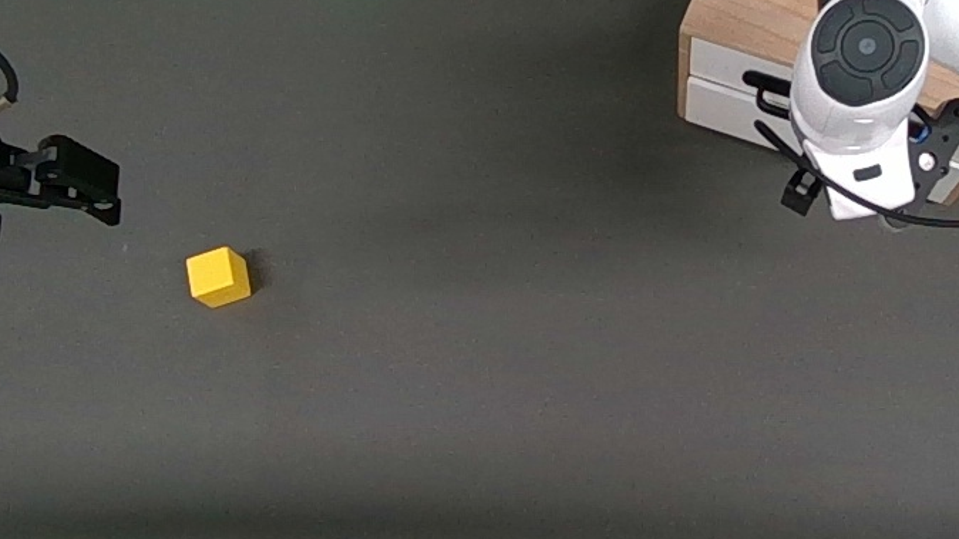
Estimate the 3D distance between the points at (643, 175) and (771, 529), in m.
0.431
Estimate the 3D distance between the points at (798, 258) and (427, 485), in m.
0.491
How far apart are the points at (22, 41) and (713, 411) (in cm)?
102.5
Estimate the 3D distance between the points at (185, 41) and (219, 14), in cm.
5.7
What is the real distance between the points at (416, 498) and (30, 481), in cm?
43.3
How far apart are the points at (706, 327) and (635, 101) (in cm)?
30.2
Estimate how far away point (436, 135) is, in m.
1.164
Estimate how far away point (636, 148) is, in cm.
114.9
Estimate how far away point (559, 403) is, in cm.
104.0
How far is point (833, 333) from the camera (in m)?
1.054
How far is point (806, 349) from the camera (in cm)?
104.9
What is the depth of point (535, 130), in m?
1.162
